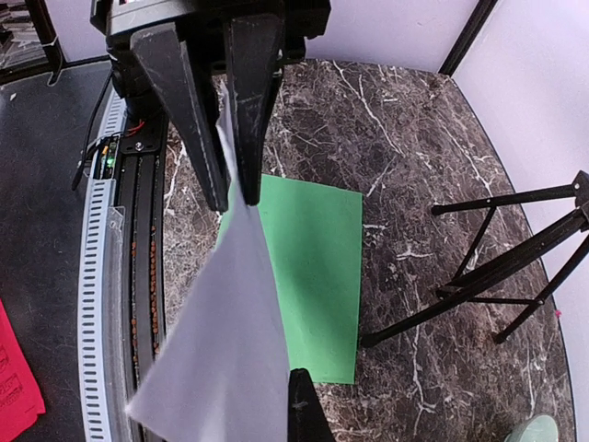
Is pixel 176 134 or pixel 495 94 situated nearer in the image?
pixel 176 134

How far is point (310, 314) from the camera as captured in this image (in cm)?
40.7

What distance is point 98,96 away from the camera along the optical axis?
52.1 cm

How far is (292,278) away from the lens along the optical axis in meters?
0.425

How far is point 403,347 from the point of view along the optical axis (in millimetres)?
404

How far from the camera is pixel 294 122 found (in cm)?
55.2

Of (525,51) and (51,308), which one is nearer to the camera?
(51,308)

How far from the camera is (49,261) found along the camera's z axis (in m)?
0.375

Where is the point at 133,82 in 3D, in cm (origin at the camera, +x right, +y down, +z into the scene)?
(-22.4, -20.5, 39.7)

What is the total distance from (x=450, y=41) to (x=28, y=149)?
1026mm

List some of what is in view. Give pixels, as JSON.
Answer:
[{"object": "paper", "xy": [221, 350]}, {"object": "tripod legs", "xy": [479, 276]}]

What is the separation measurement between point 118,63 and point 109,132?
0.154 metres

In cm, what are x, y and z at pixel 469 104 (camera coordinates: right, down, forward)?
(49.3, -31.5, 71.0)

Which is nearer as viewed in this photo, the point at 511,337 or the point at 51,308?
the point at 51,308

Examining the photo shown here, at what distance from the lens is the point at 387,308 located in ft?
1.400

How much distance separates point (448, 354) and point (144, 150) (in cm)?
57.7

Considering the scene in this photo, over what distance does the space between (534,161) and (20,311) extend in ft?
3.234

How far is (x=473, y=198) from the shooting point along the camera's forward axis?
0.542 metres
